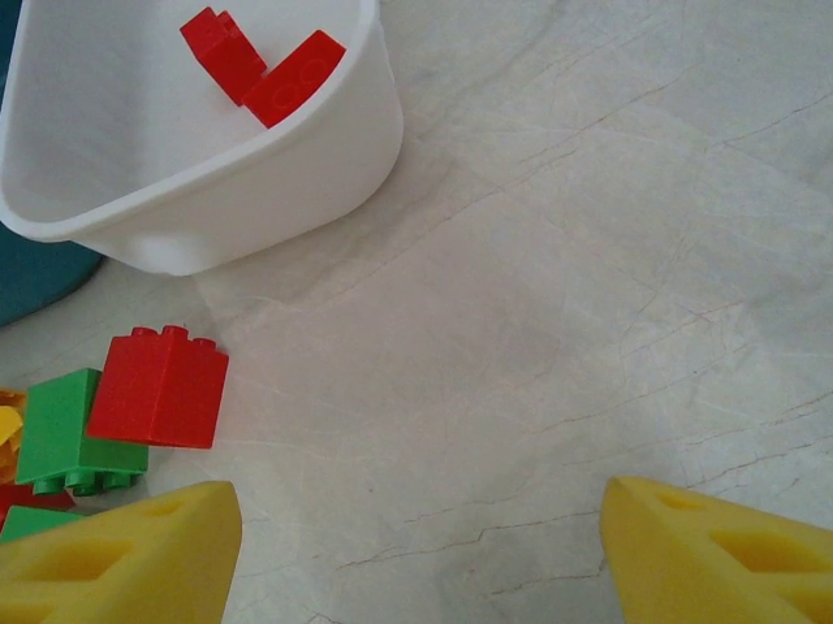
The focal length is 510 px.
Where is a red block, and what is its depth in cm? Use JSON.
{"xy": [160, 386], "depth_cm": 18.0}
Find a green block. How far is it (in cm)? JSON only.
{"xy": [59, 458], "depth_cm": 18.5}
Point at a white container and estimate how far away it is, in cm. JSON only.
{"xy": [132, 161], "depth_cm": 26.2}
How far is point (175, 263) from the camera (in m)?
0.209
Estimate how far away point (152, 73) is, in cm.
29.3
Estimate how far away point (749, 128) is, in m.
0.170
